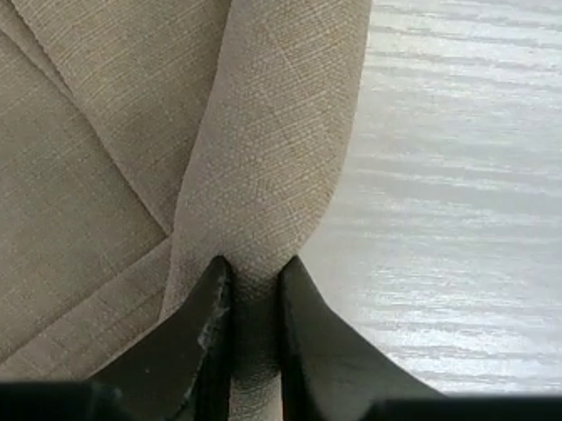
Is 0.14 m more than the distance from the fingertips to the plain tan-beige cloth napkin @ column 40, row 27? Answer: Yes
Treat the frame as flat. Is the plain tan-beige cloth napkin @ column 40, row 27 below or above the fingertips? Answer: Above
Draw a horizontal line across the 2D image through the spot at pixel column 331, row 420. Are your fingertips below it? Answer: No
